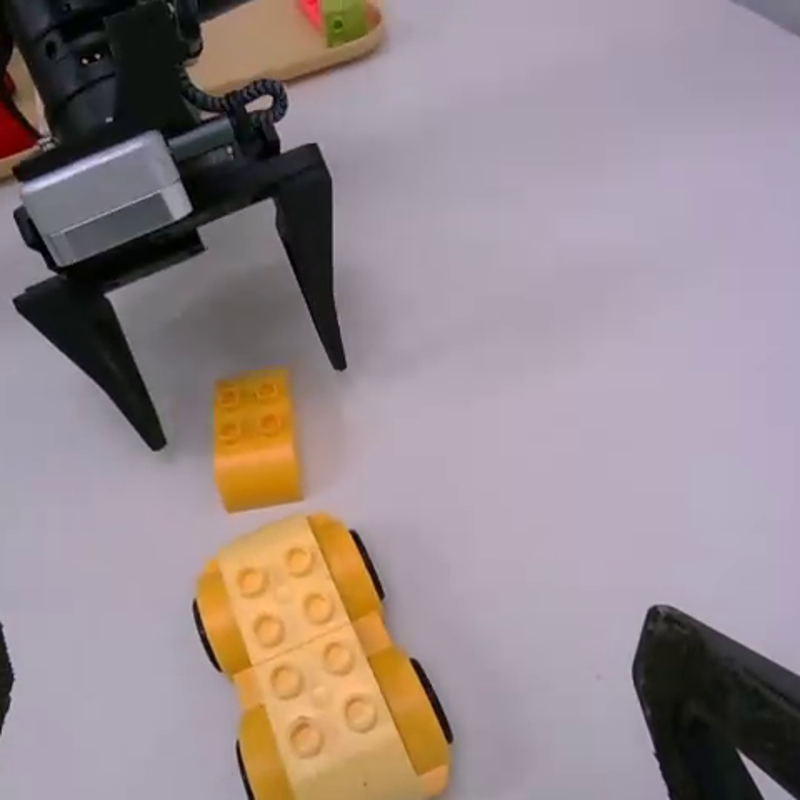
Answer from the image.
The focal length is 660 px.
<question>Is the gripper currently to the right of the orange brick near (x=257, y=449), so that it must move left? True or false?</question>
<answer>true</answer>
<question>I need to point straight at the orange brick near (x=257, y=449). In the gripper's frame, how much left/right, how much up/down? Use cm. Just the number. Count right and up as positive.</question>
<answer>(-2.4, -5.2)</answer>
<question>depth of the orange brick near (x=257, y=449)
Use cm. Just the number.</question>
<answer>25.2</answer>
